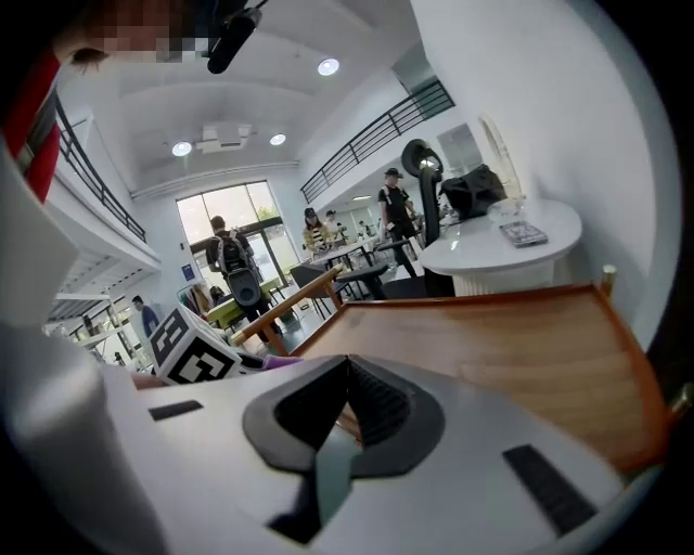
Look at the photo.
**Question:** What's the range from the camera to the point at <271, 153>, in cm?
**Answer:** 423.8 centimeters

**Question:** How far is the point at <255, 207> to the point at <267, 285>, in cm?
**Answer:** 372.0 centimeters

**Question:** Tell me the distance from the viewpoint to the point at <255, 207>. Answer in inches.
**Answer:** 182.1 inches

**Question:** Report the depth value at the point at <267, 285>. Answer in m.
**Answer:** 2.362 meters

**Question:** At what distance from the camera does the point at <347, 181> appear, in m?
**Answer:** 4.241 meters

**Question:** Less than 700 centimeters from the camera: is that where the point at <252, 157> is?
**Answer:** yes

